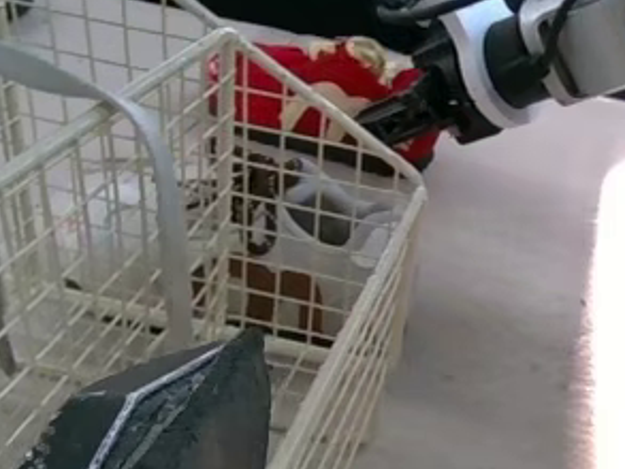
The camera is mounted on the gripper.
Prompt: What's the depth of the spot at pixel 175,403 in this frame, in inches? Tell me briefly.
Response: The depth of the spot at pixel 175,403 is 3 inches.

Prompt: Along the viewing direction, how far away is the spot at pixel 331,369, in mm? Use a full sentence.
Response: Seen from the camera, the spot at pixel 331,369 lies at a depth of 219 millimetres.

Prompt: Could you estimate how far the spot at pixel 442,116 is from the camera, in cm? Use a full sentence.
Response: The camera sees the spot at pixel 442,116 at a depth of 43 centimetres.

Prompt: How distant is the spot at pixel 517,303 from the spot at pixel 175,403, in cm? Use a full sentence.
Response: The estimated distance from the spot at pixel 517,303 to the spot at pixel 175,403 is 36 centimetres.

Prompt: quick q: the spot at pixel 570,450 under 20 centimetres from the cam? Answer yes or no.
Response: no

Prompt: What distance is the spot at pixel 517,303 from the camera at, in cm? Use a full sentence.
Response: From the lens, the spot at pixel 517,303 is about 42 centimetres away.

